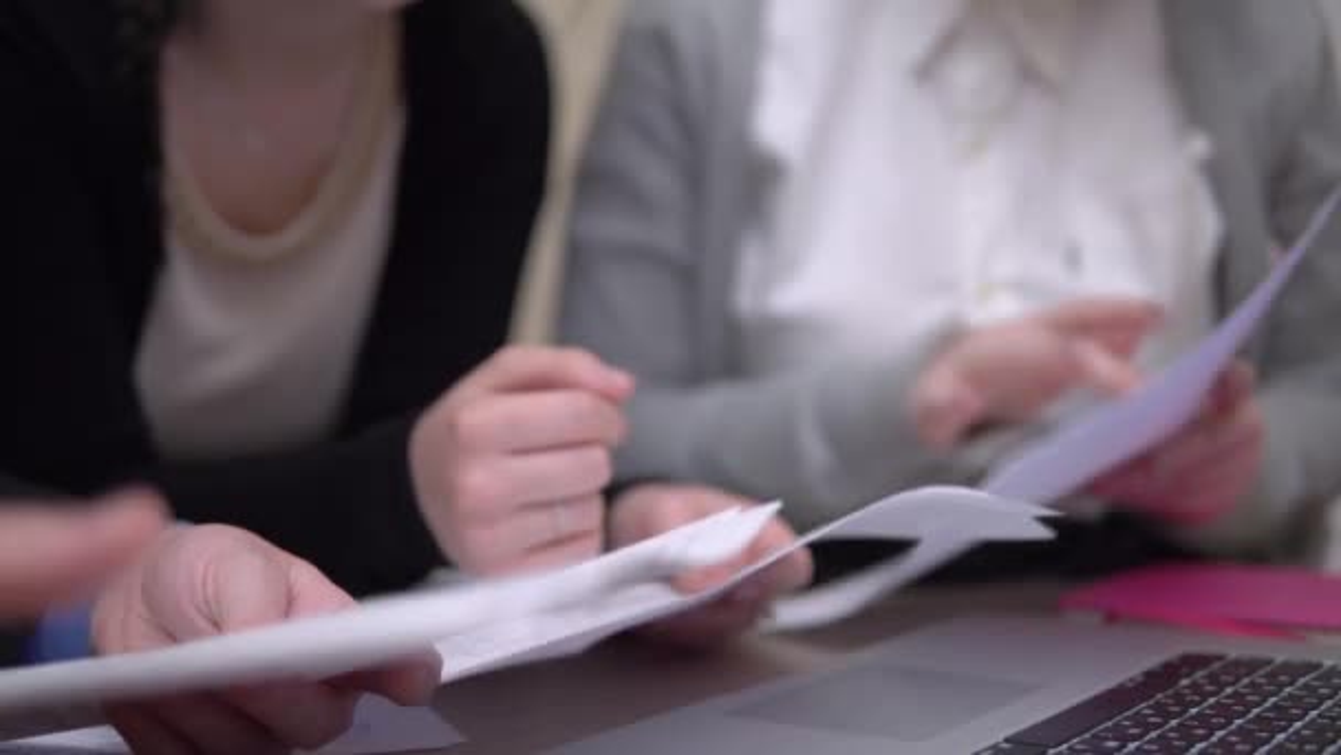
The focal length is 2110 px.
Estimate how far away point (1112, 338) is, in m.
1.05
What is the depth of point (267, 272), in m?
1.07
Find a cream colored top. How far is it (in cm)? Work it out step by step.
Pixel: (272, 299)
Endpoints: (175, 458), (395, 43)
Size in pixels = √((395 − 175)² + (458 − 43)²) = 470 px
Physical size ≈ 24.0 cm
Depth = focal length × physical size ÷ size in pixels = 2110 × 24.0 ÷ 470 = 107.7 cm
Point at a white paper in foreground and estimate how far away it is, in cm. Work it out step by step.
Pixel: (662, 599)
Endpoints: (446, 656), (1046, 511)
Size in pixels = √((1046 − 446)² + (656 − 511)²) = 617 px
Physical size ≈ 22.0 cm
Depth = focal length × physical size ÷ size in pixels = 2110 × 22.0 ÷ 617 = 75.2 cm
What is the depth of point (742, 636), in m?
0.95
